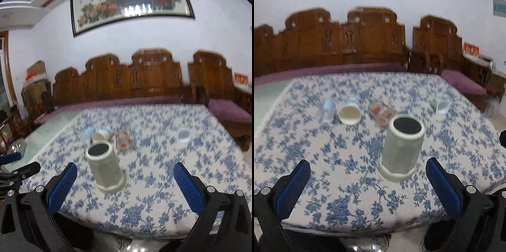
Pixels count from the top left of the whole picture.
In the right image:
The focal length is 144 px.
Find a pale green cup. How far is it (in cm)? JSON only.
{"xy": [401, 147], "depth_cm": 24.6}
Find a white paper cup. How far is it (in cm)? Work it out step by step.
Location: (349, 114)
Edges: (343, 106), (358, 122)
Size in the image = √((358 − 343)² + (122 − 106)²) = 22 px
Real size ≈ 7.0 cm
Depth = focal length × real size ÷ size in the image = 144 × 7.0 ÷ 22 = 45.8 cm
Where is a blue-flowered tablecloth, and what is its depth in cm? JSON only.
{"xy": [327, 166], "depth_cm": 33.2}
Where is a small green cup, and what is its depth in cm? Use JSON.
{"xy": [440, 104], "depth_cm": 50.5}
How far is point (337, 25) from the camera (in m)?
1.242
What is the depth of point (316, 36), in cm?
126.4
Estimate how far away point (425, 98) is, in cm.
62.7
